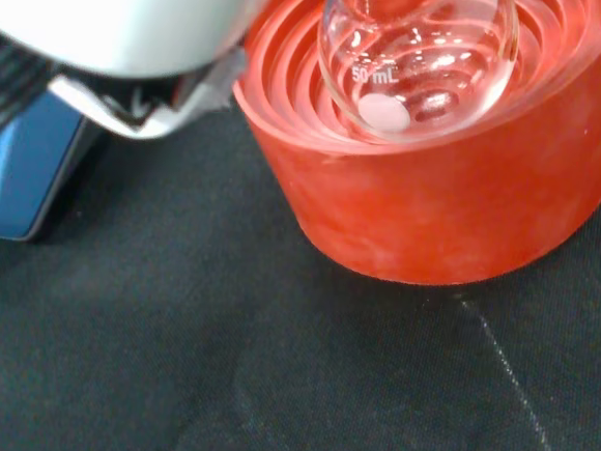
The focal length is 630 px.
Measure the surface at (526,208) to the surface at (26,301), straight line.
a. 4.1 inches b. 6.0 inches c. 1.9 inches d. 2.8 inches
b. 6.0 inches
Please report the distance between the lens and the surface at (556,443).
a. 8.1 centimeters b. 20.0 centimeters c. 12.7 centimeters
c. 12.7 centimeters
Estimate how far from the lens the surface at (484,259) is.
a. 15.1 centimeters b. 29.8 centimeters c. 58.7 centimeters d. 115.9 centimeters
a. 15.1 centimeters
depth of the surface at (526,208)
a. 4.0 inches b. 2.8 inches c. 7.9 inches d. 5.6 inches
d. 5.6 inches
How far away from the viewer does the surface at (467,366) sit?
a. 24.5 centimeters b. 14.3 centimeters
b. 14.3 centimeters
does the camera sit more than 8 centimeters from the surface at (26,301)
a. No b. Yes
b. Yes
